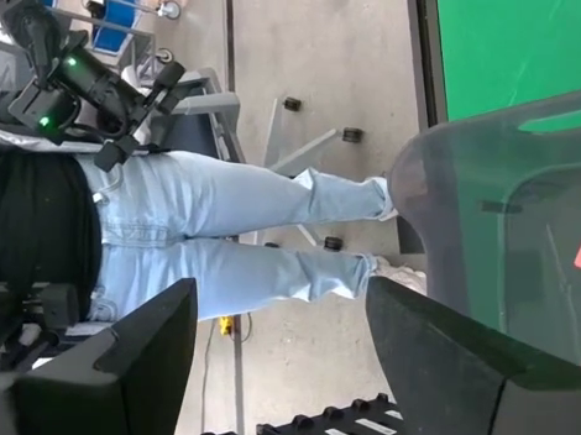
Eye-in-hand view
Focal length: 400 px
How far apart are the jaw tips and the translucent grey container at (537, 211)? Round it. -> The translucent grey container at (537, 211) lies roughly 0.15 metres from the fingertips.
